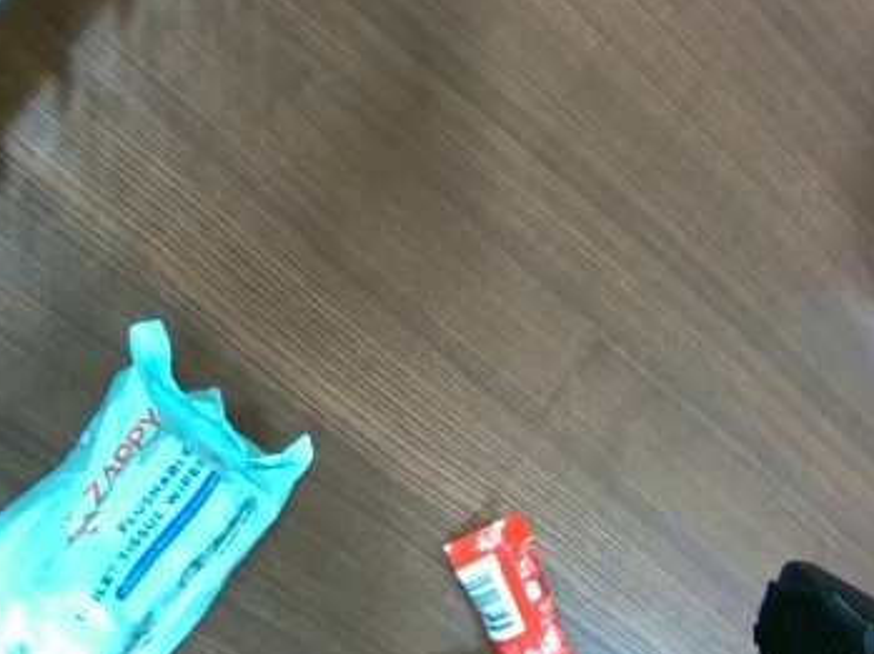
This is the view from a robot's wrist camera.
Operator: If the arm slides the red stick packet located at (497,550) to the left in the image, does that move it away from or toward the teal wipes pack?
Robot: Toward
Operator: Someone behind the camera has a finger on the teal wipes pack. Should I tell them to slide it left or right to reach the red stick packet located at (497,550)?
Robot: Right
